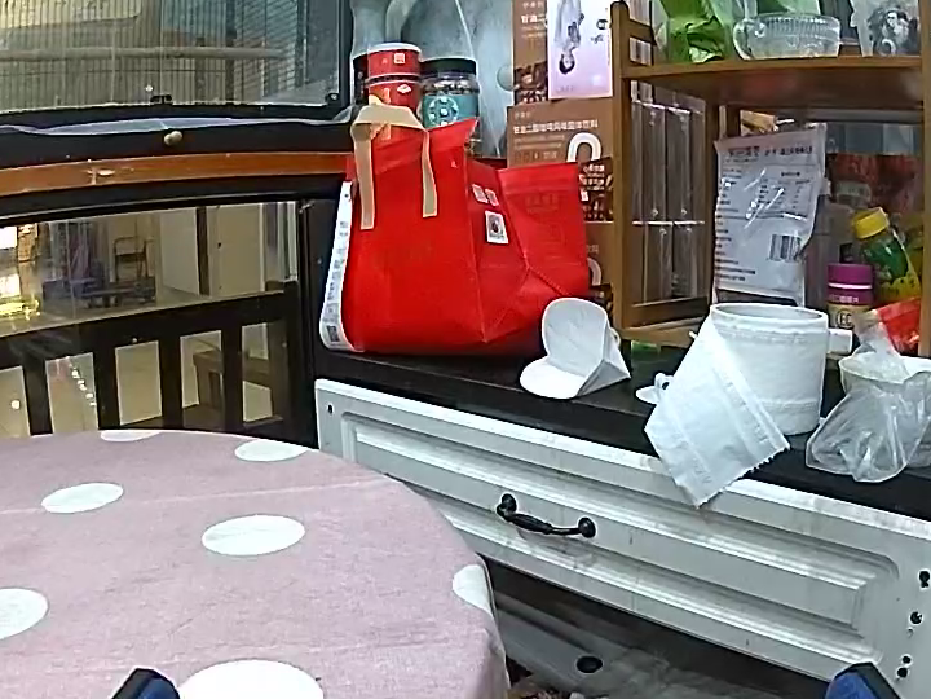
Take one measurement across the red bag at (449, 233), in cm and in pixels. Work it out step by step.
Real size ~ 28.3 cm
Edges: (350, 226), (586, 244)
Size in pixels = sqrt((586 - 350)**2 + (244 - 226)**2) = 237 px
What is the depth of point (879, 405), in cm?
48.4
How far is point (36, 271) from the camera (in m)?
1.256
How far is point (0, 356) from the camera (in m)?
1.182
